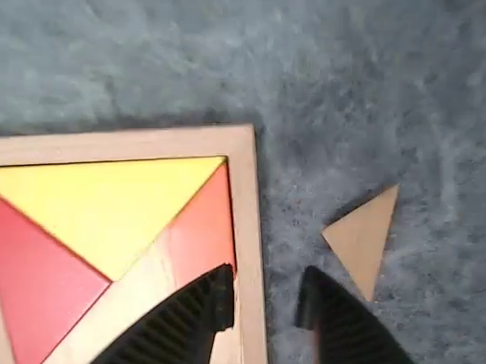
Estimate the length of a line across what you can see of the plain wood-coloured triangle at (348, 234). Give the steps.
Physical span ≈ 2.5 cm
Edge pixels: (324, 229), (385, 243)
Apparent span = √((385 - 324)² + (243 - 229)²) = 63 px
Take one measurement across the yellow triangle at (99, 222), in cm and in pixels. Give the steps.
Physical span ≈ 4.8 cm
Edge pixels: (97, 162), (102, 272)
Apparent span = √((102 - 97)² + (272 - 162)²) = 110 px
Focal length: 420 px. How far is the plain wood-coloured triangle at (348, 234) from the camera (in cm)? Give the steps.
Depth = focal length · physical span / apparent span = 420 · 2.5 / 63 = 16.7 cm
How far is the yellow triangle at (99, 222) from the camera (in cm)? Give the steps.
Depth = focal length · physical span / apparent span = 420 · 4.8 / 110 = 18.3 cm
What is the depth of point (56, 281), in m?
0.182
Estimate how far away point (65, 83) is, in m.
0.165
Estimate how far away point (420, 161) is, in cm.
16.9
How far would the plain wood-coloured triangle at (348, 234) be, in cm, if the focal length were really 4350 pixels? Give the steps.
Depth = focal length · physical span / apparent span = 4350 · 2.5 / 63 = 172.6 cm
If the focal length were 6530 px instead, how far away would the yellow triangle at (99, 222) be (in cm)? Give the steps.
Depth = focal length · physical span / apparent span = 6530 · 4.8 / 110 = 284.9 cm
